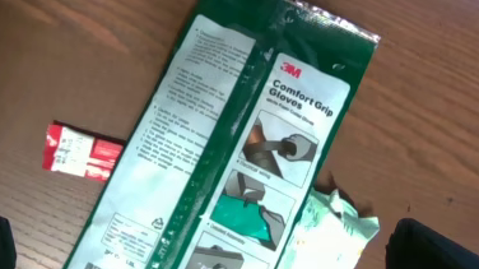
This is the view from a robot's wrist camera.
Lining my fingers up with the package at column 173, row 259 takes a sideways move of 0.016 m to the left.
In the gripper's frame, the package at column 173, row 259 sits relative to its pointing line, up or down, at 0.152 m down.
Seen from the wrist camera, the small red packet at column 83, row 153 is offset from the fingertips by 0.085 m to the left.
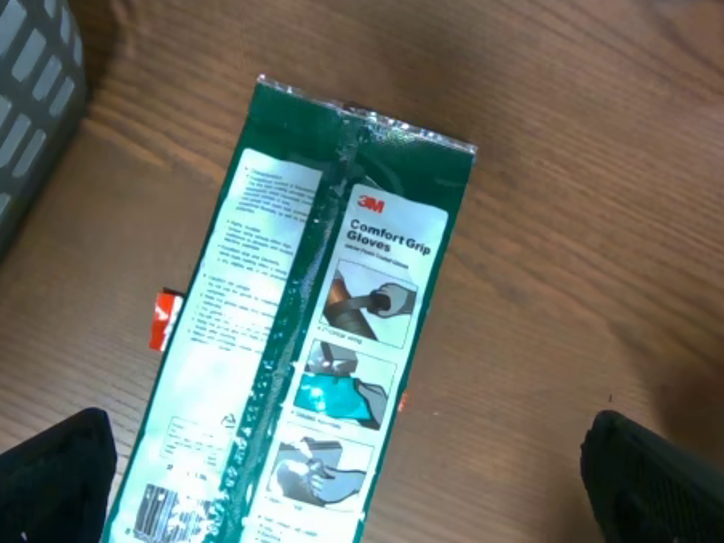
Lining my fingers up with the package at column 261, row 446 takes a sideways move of 0.045 m to the left.
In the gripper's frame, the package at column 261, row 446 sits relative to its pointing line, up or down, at 0.147 m down.
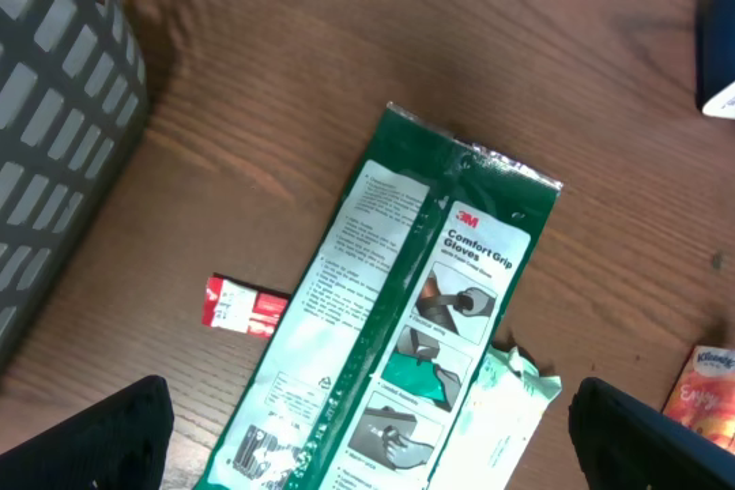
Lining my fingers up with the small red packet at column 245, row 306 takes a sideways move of 0.086 m to the left.
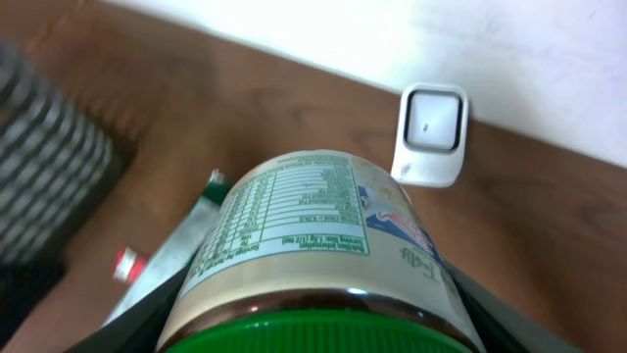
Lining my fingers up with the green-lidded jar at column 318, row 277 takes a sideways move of 0.002 m to the right.
